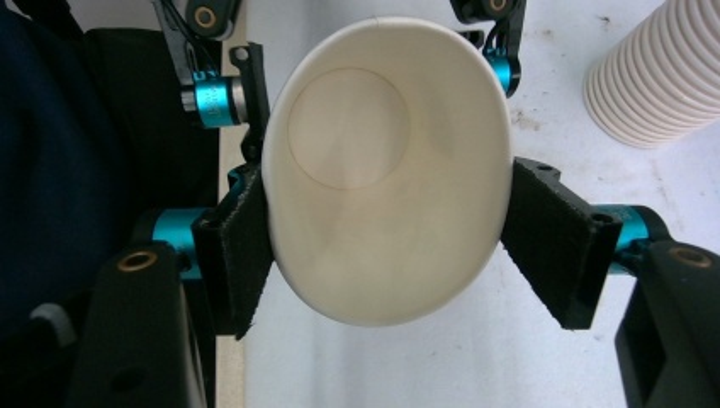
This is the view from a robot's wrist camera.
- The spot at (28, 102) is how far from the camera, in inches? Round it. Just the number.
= 9
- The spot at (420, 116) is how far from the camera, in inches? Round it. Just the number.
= 5
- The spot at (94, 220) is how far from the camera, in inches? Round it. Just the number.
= 10
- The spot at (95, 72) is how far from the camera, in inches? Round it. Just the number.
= 13
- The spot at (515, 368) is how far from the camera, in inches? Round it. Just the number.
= 8
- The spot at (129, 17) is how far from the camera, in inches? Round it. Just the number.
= 38
